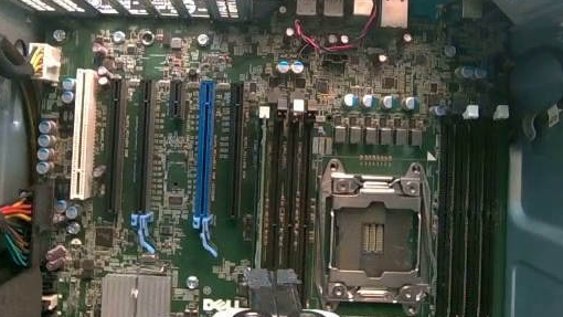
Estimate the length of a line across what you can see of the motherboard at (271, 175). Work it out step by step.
Real span ≈ 30.8 cm
Edges: (55, 188), (504, 163)
Span in the image = √((504 − 55)² + (188 − 163)²) = 450 px
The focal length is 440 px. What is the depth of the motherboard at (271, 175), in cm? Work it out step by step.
Distance = focal length × real span ÷ span in the image = 440 × 30.8 ÷ 450 = 30.1 cm
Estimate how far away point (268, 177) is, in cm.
29.6
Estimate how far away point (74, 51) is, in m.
0.30
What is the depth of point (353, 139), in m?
0.29
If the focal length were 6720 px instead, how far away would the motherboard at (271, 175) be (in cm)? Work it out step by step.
Distance = focal length × real span ÷ span in the image = 6720 × 30.8 ÷ 450 = 459.9 cm
